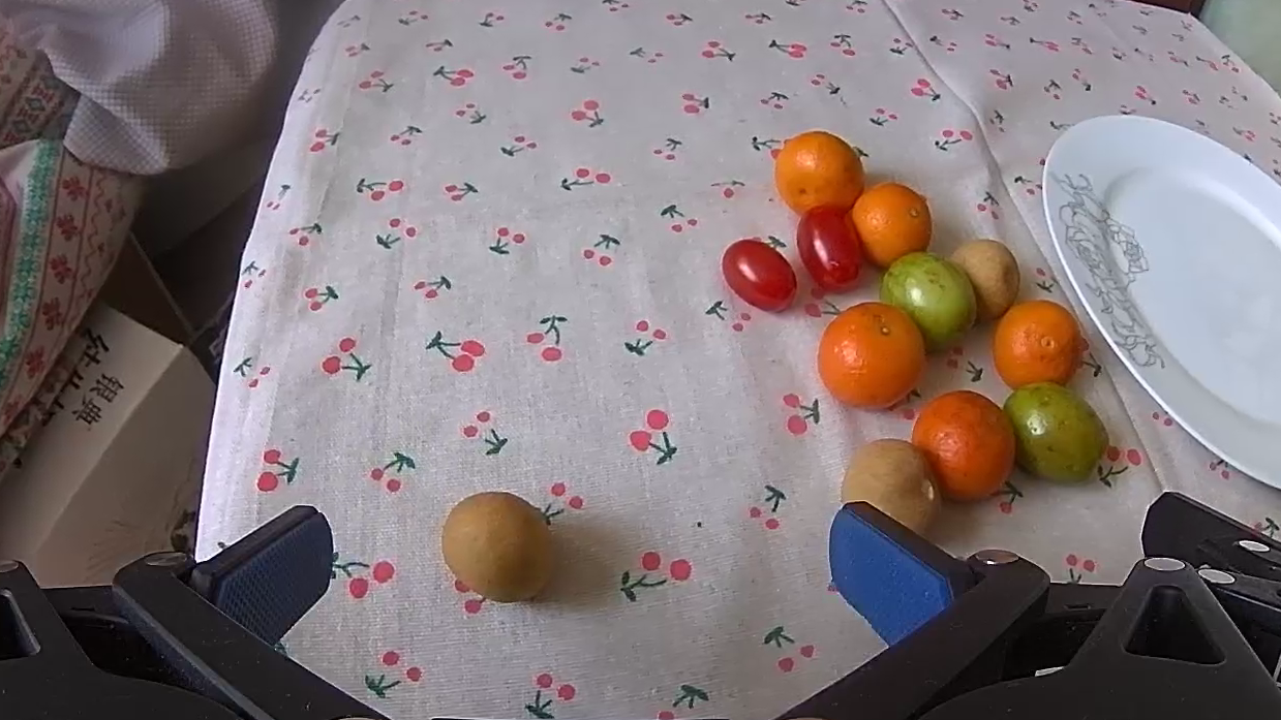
- Is the green fruit at (1061, 434) on the right-hand or left-hand side of the brown fruit at (498, 546) in this picture?
- right
- Hey, can you tell me if the brown fruit at (498, 546) is narrower than 52 millimeters? (yes/no)
- yes
- hey, quick one: if someone slid the brown fruit at (498, 546) over to the cherry-print cloth at (516, 178), would it be getting closer to the camera or farther from it?
- farther
- If the robot picked up the brown fruit at (498, 546) and carried it over to the white plate at (1233, 308), would it move up or down in the image?
- up
